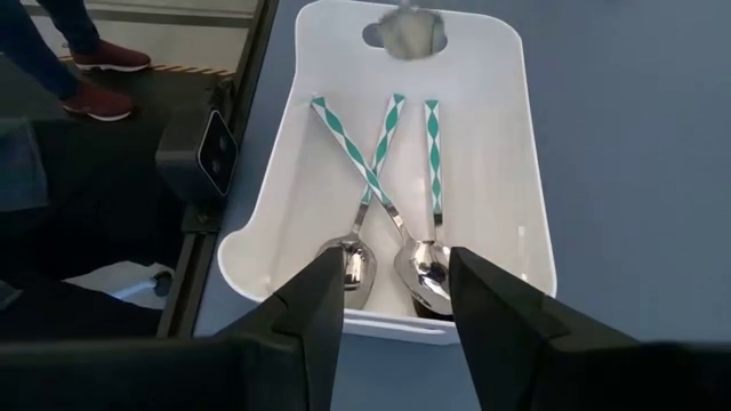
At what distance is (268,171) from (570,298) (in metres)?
0.20

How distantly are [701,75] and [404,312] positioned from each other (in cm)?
34.4

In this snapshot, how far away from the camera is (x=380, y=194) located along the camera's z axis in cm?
25.4

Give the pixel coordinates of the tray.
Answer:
[503, 171]

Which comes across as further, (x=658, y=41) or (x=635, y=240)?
(x=658, y=41)

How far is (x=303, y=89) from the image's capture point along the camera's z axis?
264 mm

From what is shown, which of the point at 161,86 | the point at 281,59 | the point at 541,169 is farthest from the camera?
the point at 161,86

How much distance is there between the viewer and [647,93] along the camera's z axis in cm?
31.6

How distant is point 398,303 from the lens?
0.22 m

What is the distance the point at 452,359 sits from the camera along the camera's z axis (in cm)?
21.1

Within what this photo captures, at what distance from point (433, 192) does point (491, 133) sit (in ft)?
0.23

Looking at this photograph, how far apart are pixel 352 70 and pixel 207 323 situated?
197 mm

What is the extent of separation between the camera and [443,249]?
0.766 ft

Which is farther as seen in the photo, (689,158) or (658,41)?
(658,41)

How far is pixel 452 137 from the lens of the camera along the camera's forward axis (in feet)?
0.93

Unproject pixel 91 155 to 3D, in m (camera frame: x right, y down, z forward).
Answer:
(-0.324, -0.060, 0.443)

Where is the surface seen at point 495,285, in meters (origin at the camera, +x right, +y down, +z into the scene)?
(0.028, 0.017, 0.080)

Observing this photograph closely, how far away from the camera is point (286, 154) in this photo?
233 millimetres
